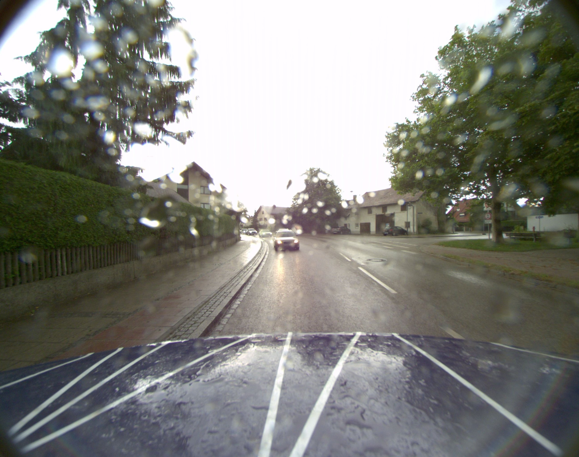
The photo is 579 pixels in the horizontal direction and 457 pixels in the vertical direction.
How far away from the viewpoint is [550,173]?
7.06 meters

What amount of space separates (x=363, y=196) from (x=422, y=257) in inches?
1420

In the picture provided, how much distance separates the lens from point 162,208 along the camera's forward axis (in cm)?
739

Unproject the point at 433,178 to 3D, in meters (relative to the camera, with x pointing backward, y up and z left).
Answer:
(-11.57, 2.98, -8.15)

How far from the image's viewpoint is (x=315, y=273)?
7.53 m

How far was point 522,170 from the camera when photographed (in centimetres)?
869

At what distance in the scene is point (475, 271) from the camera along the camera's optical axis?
663 centimetres

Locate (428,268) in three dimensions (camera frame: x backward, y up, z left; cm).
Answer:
(-737, -137, -500)

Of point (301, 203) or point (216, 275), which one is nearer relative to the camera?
point (216, 275)

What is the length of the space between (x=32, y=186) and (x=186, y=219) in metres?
5.50

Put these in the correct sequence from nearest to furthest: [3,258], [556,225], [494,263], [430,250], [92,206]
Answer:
[3,258]
[92,206]
[494,263]
[430,250]
[556,225]

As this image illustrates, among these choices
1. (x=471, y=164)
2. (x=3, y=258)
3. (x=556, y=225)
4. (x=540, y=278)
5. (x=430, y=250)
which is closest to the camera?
(x=3, y=258)

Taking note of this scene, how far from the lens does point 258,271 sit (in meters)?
8.12

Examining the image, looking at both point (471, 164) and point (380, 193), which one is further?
point (380, 193)

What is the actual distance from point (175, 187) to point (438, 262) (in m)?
34.3

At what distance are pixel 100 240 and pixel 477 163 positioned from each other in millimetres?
14857

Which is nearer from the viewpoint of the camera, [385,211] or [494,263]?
[494,263]

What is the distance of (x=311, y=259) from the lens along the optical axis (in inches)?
426

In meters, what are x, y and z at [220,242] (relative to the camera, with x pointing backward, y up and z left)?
(-14.62, -0.86, 5.03)

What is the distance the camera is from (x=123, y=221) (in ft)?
17.9

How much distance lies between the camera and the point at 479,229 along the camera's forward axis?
43.0 meters

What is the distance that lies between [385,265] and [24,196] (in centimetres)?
985

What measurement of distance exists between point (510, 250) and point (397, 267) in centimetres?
828
